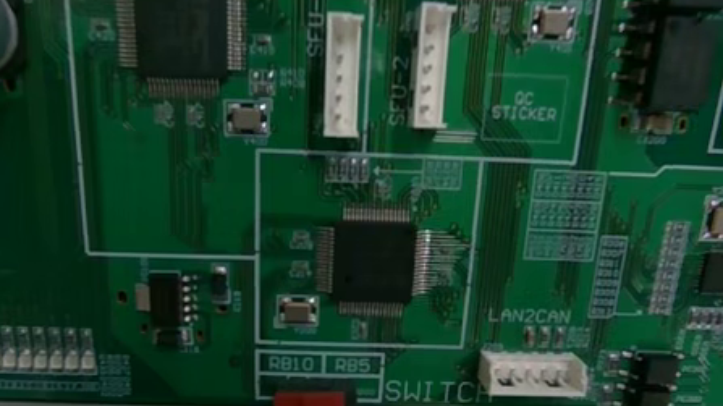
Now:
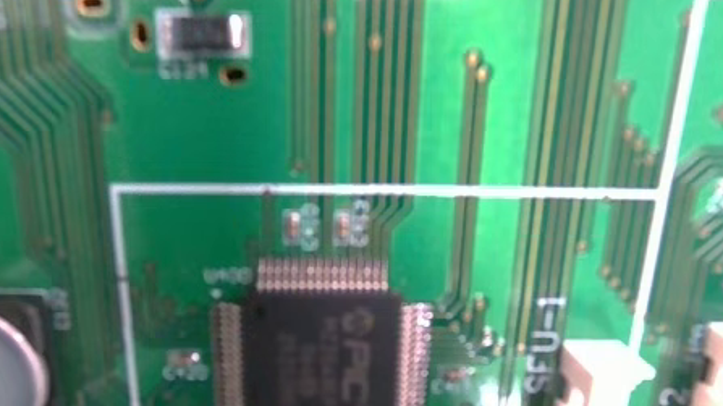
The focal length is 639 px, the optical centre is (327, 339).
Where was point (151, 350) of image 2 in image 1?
[81, 17]
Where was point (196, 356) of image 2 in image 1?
[108, 24]
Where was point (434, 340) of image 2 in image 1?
[248, 15]
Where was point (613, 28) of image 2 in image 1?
out of view
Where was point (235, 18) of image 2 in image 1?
out of view
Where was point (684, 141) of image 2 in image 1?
out of view
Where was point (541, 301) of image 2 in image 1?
out of view
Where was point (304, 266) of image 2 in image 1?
out of view
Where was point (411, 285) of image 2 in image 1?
out of view
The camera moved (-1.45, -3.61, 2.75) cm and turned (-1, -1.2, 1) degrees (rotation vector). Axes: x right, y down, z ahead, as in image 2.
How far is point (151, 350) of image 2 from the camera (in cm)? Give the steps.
Same point in image 1: (81, 17)
Lens distortion: small
With the camera's turn undone = (81, 17) rotated by (1, 1.2, -1) degrees = (88, 10)
Parallax in y = 10 - 350 = -340 px
Pixels from centre = 10 - 339 = -329 px
Depth = (focal length * move down - pixels from centre * move ahead) / parallax = (639 * (-3.61) - (-329) * 2.75) / (-340) = (-2306.79 - (-904.75)) / (-340) = -1402.04 / (-340) = 4.1 cm
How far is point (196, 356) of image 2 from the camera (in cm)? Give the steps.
Same point in image 1: (108, 24)
Lens distortion: small
With the camera's turn undone = (108, 24) rotated by (1, 1.2, -1) degrees = (115, 16)
Parallax in y = 16 - 356 = -340 px
Pixels from centre = 16 - 339 = -323 px
Depth = (focal length * move down - pixels from centre * move ahead) / parallax = (639 * (-3.61) - (-323) * 2.75) / (-340) = (-2306.79 - (-888.25)) / (-340) = -1418.54 / (-340) = 4.2 cm
